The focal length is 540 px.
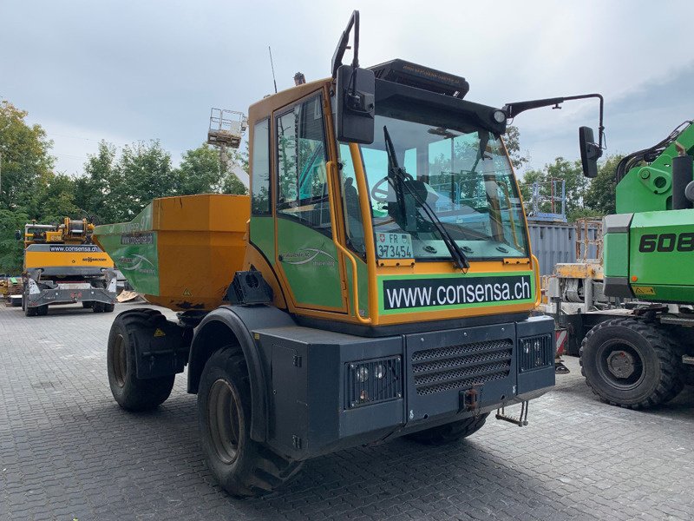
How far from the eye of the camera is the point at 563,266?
399 inches

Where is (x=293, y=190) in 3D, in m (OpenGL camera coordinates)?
(-0.39, 0.51, -3.98)

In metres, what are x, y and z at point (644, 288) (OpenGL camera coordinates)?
(3.32, -0.31, -6.06)

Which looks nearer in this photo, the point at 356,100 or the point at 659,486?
the point at 356,100

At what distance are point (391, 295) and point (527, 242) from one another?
158 centimetres

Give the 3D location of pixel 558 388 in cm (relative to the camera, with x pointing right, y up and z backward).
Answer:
(287, -174, -738)

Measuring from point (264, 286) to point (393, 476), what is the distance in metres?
1.84

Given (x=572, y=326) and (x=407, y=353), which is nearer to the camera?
(x=407, y=353)

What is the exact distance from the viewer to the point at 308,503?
3906 mm

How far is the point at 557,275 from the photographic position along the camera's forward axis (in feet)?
33.7

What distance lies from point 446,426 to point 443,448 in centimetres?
23

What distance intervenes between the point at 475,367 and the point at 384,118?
183 centimetres

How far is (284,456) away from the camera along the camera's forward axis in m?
3.38

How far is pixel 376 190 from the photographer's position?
137 inches

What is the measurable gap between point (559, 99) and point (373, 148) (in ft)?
5.83

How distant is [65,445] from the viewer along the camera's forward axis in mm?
5117

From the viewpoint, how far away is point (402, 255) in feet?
11.3

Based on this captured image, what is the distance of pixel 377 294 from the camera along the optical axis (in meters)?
3.27

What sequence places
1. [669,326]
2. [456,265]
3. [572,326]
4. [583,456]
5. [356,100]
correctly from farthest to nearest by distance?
[572,326]
[669,326]
[583,456]
[456,265]
[356,100]

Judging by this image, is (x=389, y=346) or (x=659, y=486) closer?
(x=389, y=346)

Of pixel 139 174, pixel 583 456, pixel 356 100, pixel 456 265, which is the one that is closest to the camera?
pixel 356 100

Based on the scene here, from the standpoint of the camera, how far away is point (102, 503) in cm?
390

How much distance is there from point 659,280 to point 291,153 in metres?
4.34
